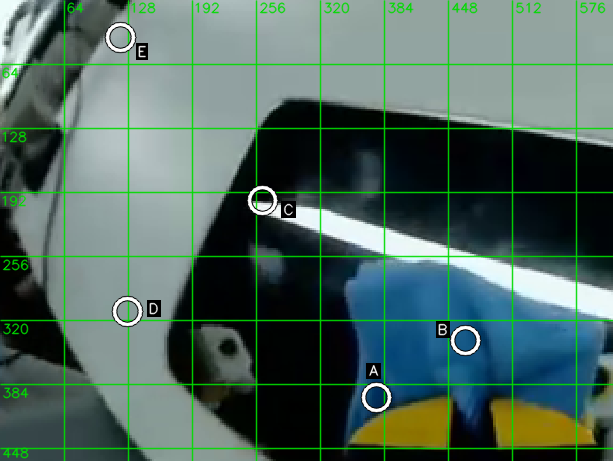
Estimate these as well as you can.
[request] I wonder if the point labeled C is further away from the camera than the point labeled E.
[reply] No
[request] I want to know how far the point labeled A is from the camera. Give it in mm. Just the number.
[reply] 118
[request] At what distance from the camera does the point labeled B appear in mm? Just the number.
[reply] 104
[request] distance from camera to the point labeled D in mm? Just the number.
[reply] 262
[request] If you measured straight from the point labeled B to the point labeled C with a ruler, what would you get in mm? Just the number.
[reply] 130
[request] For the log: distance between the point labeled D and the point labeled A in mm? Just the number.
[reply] 201
